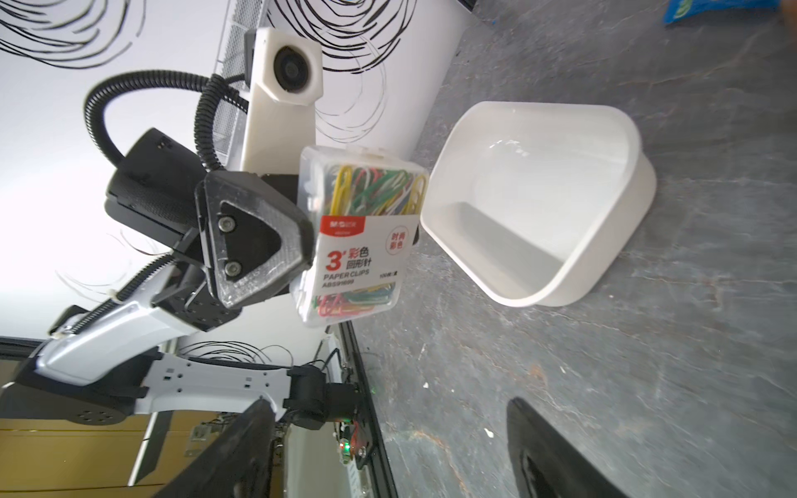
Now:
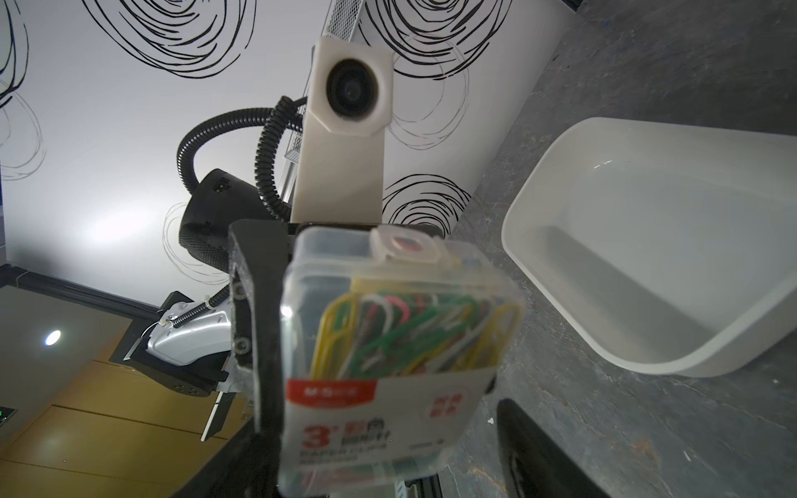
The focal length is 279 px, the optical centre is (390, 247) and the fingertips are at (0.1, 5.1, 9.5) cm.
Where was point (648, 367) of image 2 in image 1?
[526, 300]
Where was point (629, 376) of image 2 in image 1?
[523, 317]
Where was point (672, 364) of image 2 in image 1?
[541, 292]
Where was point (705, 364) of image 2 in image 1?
[561, 287]
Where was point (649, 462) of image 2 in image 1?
[540, 382]
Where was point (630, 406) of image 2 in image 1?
[525, 342]
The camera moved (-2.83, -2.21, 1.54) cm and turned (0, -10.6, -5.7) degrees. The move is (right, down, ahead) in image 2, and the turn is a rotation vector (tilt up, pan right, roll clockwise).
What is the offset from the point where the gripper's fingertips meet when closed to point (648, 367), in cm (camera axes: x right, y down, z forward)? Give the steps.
Match in image 1: (526, 300)
Lens distortion: small
Without the rotation = (526, 300) rotated by (0, 10.6, 5.7) degrees = (590, 324)
Disparity in x = 590 − 648 = -58 px
Pixels from centre = 590 − 390 = 200 px
Depth = (focal length × move right − pixels from centre × move ahead) ÷ disparity = (279 × (-2.83) − 200 × 1.54) ÷ (-58) = (-789.57 − 308) ÷ (-58) = -1097.57 ÷ (-58) = 18.9 cm
Right of the camera ≈ 17.5 cm
Down from the camera ≈ 7.7 cm
Offset = (right, down, depth) − fingertips = (17.5, 7.7, 18.9) − (0.1, 5.1, 9.5) = (17.4, 2.6, 9.4) cm
Would closing now pinch that exact spot? no
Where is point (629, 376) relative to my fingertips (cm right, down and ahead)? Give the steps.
Match in image 1: (523, 317)
Lens distortion: small
Without the rotation = (523, 317) rotated by (0, 10.6, 5.7) degrees = (584, 342)
Disparity in x = 584 − 629 = -45 px
Pixels from centre = 584 − 390 = 194 px
Depth = (focal length × move right − pixels from centre × move ahead) ÷ disparity = (279 × (-2.83) − 194 × 1.54) ÷ (-45) = (-789.57 − 298.76) ÷ (-45) = -1088.33 ÷ (-45) = 24.2 cm
Right of the camera ≈ 20.9 cm
Down from the camera ≈ 10.4 cm
Offset = (right, down, depth) − fingertips = (20.9, 10.4, 24.2) − (0.1, 5.1, 9.5) = (20.8, 5.3, 14.7) cm
Would closing now pinch that exact spot? no
